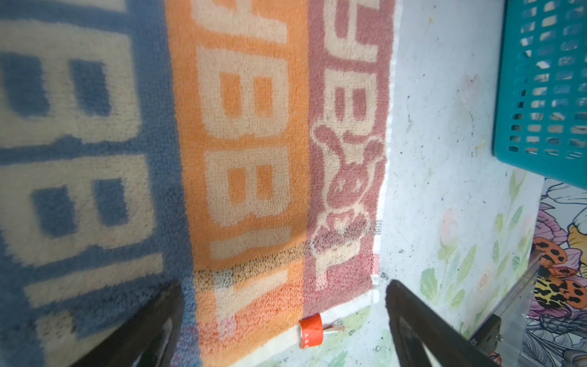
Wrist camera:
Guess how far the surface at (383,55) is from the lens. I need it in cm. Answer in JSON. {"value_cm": 12.9}
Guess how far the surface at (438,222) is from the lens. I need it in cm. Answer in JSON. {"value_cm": 21.0}
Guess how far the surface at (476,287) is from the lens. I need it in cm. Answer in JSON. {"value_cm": 29.1}
